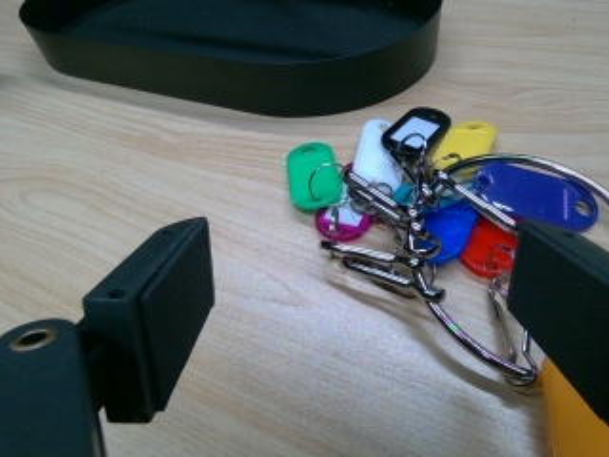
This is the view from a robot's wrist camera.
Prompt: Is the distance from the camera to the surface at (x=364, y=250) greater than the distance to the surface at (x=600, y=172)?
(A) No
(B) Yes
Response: (A) No

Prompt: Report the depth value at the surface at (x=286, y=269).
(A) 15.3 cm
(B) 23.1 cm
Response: (A) 15.3 cm

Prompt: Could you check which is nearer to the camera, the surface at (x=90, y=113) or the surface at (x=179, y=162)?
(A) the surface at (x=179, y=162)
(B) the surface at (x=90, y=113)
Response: (A) the surface at (x=179, y=162)

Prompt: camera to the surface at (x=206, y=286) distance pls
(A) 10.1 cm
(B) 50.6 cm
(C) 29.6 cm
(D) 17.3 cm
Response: (A) 10.1 cm

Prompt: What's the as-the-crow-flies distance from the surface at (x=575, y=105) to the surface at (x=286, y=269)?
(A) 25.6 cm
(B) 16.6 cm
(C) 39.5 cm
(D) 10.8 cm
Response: (B) 16.6 cm

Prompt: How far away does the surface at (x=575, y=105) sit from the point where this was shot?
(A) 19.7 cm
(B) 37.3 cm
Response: (A) 19.7 cm

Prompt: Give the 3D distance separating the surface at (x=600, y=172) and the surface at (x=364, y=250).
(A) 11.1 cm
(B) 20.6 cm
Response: (A) 11.1 cm

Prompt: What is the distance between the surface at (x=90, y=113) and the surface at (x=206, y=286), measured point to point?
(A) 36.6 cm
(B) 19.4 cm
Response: (B) 19.4 cm

